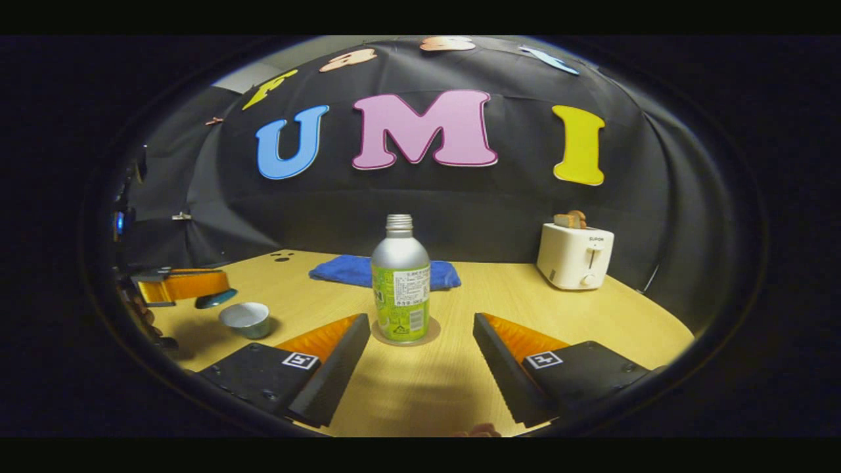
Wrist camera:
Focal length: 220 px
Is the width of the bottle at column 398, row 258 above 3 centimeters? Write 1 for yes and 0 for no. 1
